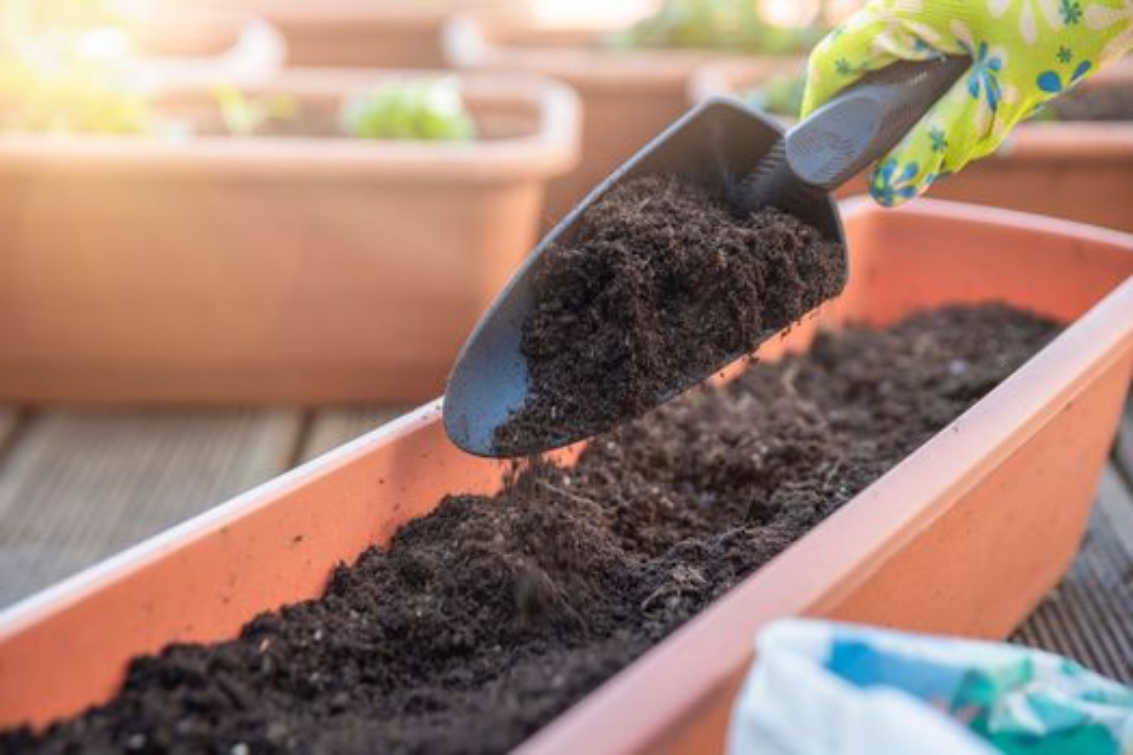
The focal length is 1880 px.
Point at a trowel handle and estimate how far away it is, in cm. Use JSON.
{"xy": [868, 119], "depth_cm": 73.4}
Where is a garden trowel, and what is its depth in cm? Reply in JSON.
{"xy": [721, 169], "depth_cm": 78.6}
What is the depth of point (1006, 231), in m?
0.939
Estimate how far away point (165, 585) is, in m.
0.666
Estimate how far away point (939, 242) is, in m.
0.954
